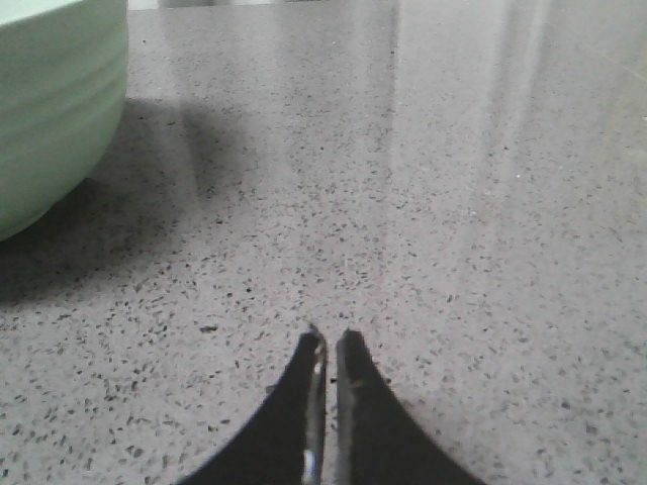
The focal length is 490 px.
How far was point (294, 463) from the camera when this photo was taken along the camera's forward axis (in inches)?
2.66

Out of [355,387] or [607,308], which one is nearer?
[355,387]

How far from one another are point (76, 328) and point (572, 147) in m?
0.260

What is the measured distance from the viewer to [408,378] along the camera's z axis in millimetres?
158

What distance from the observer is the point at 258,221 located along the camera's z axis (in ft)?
0.748

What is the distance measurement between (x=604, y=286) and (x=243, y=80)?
285 mm

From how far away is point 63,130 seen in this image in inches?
7.05

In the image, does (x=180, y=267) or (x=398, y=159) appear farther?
(x=398, y=159)

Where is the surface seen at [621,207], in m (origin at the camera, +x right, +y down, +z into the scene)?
(0.135, -0.011, 0.230)

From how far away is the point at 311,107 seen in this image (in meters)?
0.332

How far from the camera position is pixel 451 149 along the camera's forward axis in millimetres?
280

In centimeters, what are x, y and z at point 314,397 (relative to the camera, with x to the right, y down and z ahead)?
(-0.2, 2.9, 8.6)

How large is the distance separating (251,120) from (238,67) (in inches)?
4.06

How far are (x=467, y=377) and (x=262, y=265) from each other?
9.1 cm

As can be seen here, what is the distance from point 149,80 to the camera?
14.94 inches

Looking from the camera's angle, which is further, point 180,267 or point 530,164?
point 530,164

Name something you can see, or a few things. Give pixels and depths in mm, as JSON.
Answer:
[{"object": "bowl", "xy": [52, 102], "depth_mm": 169}]

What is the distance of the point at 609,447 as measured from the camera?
0.139 m
